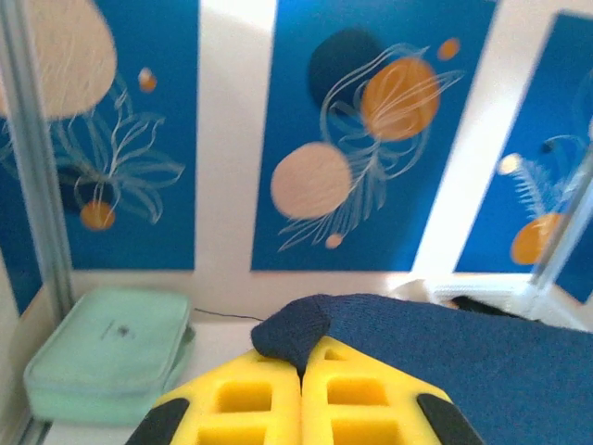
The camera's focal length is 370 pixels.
distance from camera to pixel 302,227?
32.1 inches.
Tell me the distance from the viewpoint to pixel 561,129.
32.3 inches.
Could you tell me how far apart pixel 33,43 and pixel 561,129 really are?
41.3 inches.
Who's farther from the camera here, pixel 439,94 or pixel 33,43?
Pixel 439,94.
Let me know the depth of pixel 44,308.
27.9 inches.
Does pixel 220,166 fall at a range of less than 60 inches from the camera?
Yep.
Depth estimate for pixel 31,309, please.
25.9 inches.
